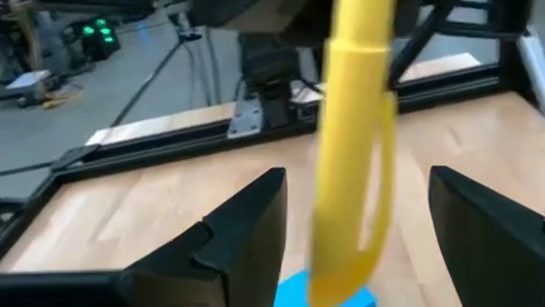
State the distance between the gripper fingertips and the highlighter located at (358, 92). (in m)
Around 0.040 metres
